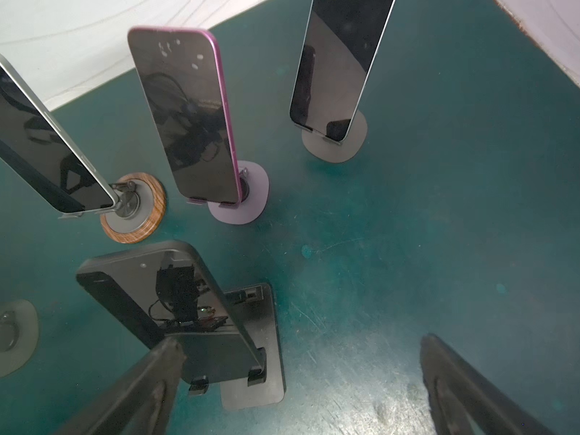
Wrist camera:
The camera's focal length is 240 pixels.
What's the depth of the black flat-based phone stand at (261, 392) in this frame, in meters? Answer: Approximately 0.268 m
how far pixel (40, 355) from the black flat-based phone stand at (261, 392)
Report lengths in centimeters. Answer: Approximately 29.6 cm
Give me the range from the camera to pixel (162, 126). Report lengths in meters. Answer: Approximately 0.220 m
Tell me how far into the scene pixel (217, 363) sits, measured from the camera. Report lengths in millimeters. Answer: Approximately 212 mm
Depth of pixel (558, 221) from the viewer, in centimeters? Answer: Approximately 24.7 cm
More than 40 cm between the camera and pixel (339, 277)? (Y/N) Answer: N
